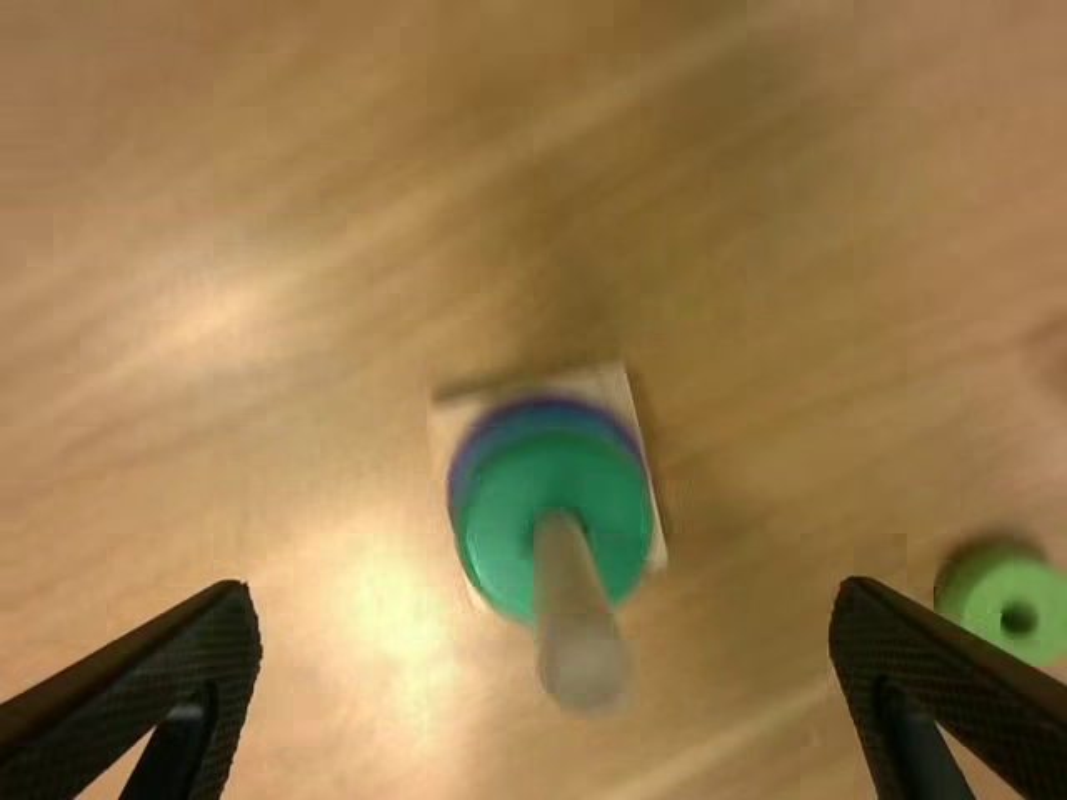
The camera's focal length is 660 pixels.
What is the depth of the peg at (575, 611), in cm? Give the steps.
True size ≈ 1.4 cm
Edge pixels: (533, 628), (606, 600)
Size in the image = √((606 - 533)² + (628 - 600)²) = 78 px
Distance = focal length · true size / size in the image = 660 · 1.4 / 78 = 11.8 cm
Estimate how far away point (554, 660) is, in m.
0.099
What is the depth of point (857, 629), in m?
0.081
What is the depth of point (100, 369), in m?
0.274
